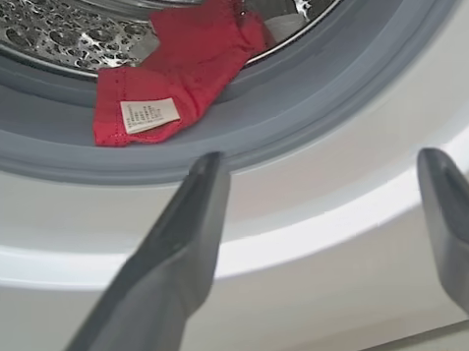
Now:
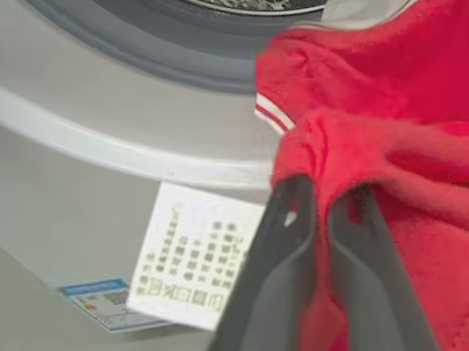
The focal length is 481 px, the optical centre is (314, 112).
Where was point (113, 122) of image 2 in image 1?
out of view
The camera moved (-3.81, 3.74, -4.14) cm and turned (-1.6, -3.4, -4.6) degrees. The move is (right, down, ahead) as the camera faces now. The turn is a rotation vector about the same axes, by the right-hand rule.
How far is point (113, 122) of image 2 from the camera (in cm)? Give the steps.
In image 1: out of view, so can't triangulate
Depth ≈ 31.5 cm
